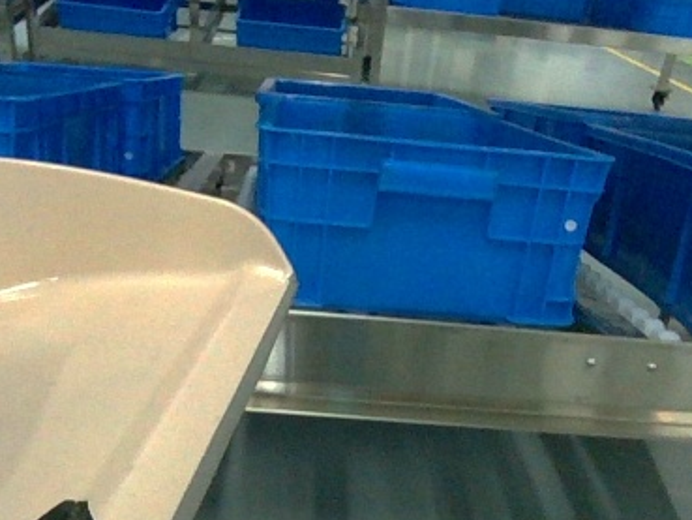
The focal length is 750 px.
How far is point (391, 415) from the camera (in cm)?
64.8
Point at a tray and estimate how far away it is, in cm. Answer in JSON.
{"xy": [107, 308], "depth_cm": 31.5}
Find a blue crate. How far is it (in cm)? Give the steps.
Pixel: (407, 207)
Edge pixels: (257, 190), (587, 218)
Size in the image = √((587 - 257)² + (218 - 190)²) = 331 px
Real size ≈ 28.6 cm
Depth = focal length × real size / size in the image = 750 × 28.6 / 331 = 64.8 cm
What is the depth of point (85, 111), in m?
0.786
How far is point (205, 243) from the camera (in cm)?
32.8
